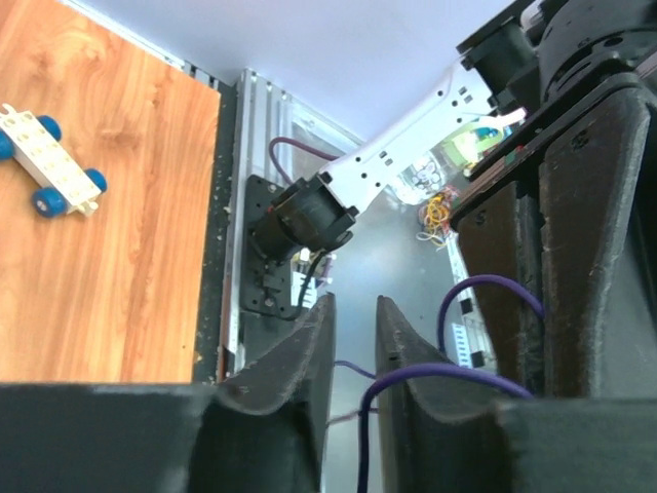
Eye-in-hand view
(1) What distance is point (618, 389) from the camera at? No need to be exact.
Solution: 0.07 metres
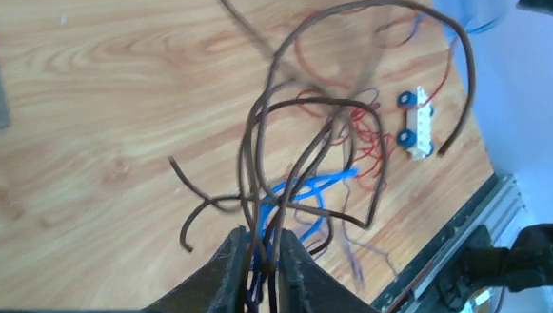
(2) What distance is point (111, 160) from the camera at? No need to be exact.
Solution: 0.35 metres
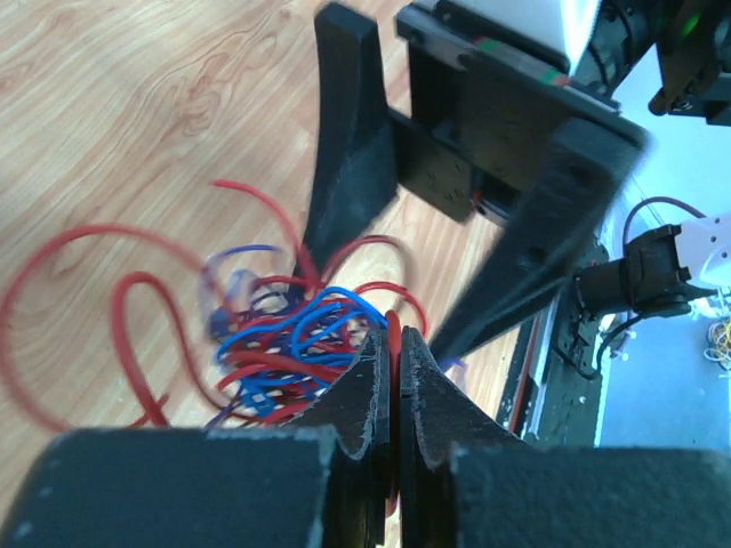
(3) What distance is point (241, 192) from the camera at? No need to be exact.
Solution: 0.36 metres
